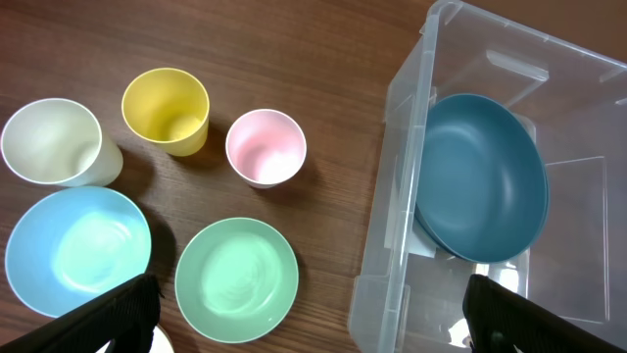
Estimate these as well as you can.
In the photo, does the white cup at <60, 151> appear to the left of the hand? Yep
Which way and how far, on each of its three axes, should the hand travel to reach the container at <480, 54>, in meters? Roughly is fine. Right: 0.20 m / up: 0.04 m / forward: 0.33 m
Give me the fingertip distance to the pink cup at <266, 145>. Answer in meters. Roughly is fine. 0.30 m
